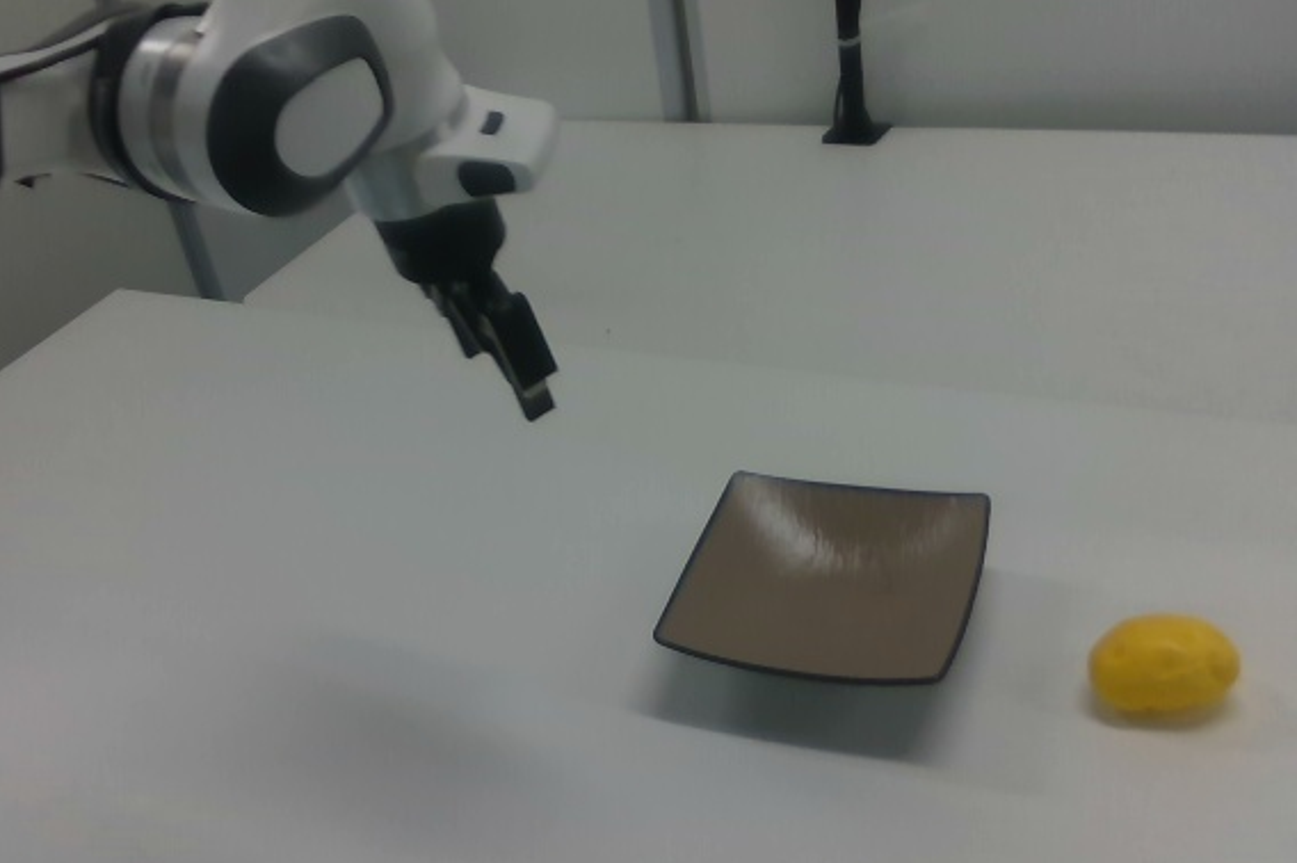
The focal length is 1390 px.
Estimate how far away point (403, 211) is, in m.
0.796
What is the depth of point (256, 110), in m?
0.672
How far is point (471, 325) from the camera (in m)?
0.867
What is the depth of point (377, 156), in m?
0.771
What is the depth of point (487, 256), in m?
0.840
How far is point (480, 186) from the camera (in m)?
0.783
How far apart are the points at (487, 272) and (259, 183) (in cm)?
18.9
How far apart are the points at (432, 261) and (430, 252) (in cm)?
0.7
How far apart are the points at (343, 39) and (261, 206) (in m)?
0.094
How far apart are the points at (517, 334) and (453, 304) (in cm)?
5.1
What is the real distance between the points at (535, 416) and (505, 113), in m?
0.203
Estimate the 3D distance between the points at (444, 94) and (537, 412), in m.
0.220
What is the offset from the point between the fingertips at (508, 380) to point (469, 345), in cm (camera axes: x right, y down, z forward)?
-2.8, -2.5, 2.5
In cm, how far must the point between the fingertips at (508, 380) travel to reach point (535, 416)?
5.5
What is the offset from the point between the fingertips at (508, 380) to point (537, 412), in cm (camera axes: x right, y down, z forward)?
2.1, 2.2, -4.8
